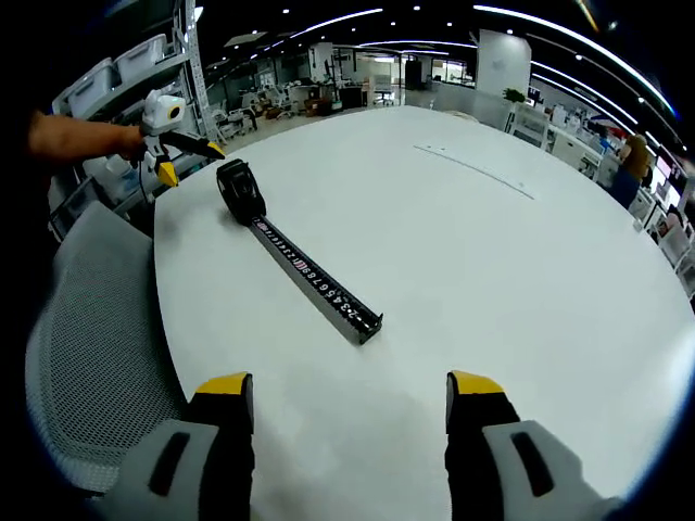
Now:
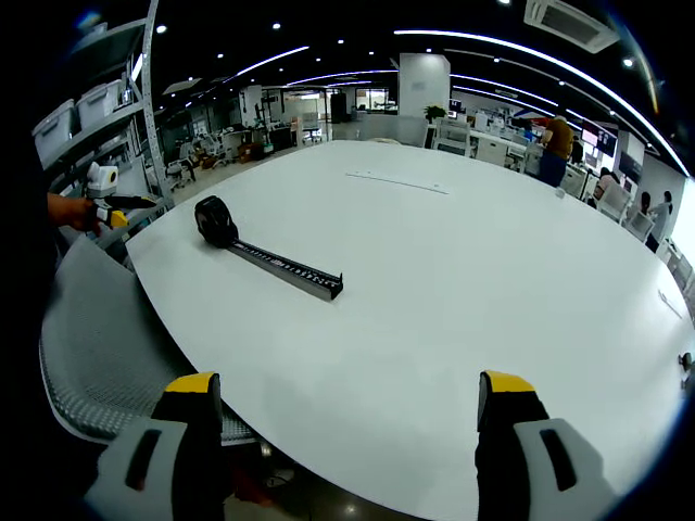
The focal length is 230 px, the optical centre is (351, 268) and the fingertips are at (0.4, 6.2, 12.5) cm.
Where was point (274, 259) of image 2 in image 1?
[298, 259]
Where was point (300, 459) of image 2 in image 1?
out of view
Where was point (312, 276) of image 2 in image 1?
[341, 301]
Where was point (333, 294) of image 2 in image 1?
[363, 338]
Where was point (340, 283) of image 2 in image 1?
[377, 325]
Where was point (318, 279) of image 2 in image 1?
[349, 309]
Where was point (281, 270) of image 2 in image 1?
[303, 280]
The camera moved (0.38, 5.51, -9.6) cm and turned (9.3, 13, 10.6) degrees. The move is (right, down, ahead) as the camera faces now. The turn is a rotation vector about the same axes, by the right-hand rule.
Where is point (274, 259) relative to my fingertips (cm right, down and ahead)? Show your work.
Same point in image 1: (298, 259)
Lens distortion: small
Corrected for the turn = (298, 259) rotated by (-9.3, -13, -10.6) degrees = (241, 313)
Shift in y = 313 - 259 = 54 px
Pixels from centre = 313 - 268 = 45 px
Depth = (focal length * move down - pixels from centre * move ahead) / shift = (230 * 5.51 - 45 * (-9.6)) / 54 = (1267.3 - (-432)) / 54 = 1699.3 / 54 = 31.5 cm
Right of the camera: about -10.9 cm
Down from the camera: about -1.2 cm
From the fingertips = (right, down, depth) - fingertips = (-10.9, -1.2, 31.5) - (0.4, 6.2, 12.5) = (-11.3, -7.4, 19.0) cm
Between the fingers? no
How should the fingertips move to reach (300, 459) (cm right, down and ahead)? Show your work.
Same point in image 1: out of view, so can't triangulate
Depth by eye: about 13.3 cm
Right of the camera: about -4.0 cm
Down from the camera: about 15.3 cm
From the fingertips = (right, down, depth) - fingertips = (-4.0, 15.3, 13.3) - (0.4, 6.2, 12.5) = (-4.4, 9.1, 0.8) cm
Between the fingers? no
